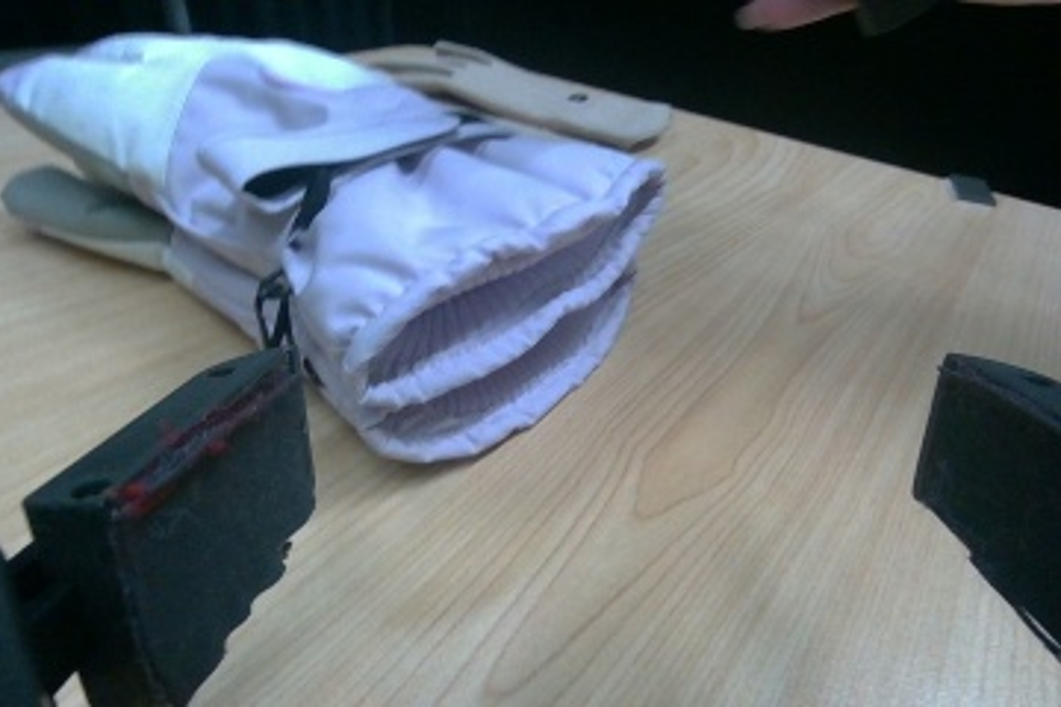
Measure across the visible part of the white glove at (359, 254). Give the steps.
Physical span ≈ 20.8 cm
Opposite edges: (74, 159), (611, 338)
Span in the image = √((611 - 74)² + (338 - 159)²) = 566 px
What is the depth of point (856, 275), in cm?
28.8
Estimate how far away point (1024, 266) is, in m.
0.309
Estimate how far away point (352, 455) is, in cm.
17.7
